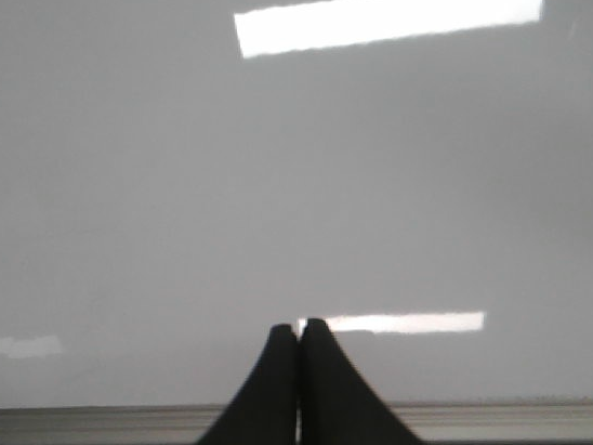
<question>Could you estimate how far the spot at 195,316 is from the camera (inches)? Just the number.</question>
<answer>10.8</answer>
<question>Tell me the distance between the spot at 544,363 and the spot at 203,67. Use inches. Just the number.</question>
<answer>9.1</answer>
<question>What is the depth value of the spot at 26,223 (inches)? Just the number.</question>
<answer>11.5</answer>
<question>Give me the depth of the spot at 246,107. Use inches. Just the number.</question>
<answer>11.3</answer>
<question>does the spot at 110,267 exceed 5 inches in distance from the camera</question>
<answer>Yes</answer>
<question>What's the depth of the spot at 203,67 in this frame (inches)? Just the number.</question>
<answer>11.5</answer>
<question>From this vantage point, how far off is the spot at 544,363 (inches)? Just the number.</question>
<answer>10.0</answer>
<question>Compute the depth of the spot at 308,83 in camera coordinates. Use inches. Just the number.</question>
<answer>11.2</answer>
